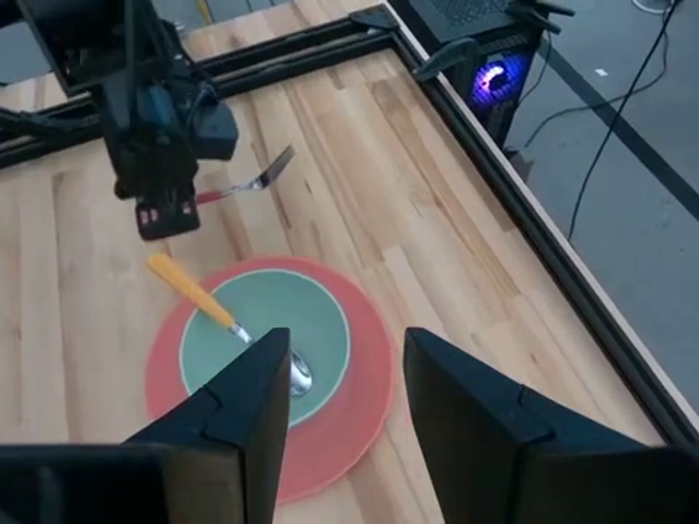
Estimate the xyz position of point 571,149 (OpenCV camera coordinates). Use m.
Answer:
(0.810, -0.414, 1.798)

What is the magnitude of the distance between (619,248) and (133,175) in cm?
160.2

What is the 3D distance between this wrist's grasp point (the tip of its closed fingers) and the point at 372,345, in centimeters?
37.2

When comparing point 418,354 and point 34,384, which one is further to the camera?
point 34,384

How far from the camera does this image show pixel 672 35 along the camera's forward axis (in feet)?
7.016

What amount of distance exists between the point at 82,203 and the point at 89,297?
0.146 m

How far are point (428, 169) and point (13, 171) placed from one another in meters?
0.569

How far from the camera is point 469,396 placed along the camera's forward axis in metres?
0.076

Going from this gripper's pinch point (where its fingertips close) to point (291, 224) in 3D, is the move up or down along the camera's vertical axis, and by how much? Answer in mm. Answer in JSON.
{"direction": "up", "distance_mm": 64}

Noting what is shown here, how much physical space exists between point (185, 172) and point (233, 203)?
19.0 centimetres

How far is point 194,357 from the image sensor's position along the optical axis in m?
0.417

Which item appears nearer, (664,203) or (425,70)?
(425,70)

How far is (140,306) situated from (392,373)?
28.8cm

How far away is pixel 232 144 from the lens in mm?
421

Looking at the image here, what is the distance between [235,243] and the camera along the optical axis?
554 mm

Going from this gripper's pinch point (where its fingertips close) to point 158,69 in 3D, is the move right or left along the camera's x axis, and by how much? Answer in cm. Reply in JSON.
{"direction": "left", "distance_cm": 14.8}

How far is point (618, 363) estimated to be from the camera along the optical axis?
1.545 feet

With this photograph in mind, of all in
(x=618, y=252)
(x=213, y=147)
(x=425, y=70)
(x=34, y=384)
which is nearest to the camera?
(x=213, y=147)

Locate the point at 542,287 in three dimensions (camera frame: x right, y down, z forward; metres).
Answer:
(0.205, 0.027, 0.522)

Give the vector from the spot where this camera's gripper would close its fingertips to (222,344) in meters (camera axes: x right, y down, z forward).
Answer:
(-0.123, 0.059, 0.330)

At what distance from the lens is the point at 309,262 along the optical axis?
1.723 ft

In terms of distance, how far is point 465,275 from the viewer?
20.84 inches

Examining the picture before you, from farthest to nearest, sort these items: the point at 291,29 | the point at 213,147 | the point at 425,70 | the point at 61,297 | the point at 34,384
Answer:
the point at 291,29 > the point at 425,70 > the point at 61,297 > the point at 34,384 > the point at 213,147

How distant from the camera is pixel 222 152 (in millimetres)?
422

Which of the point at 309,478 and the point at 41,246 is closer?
the point at 309,478

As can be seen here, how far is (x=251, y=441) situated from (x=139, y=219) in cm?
38.6

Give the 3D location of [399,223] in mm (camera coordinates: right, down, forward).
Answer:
(58, -46, 566)
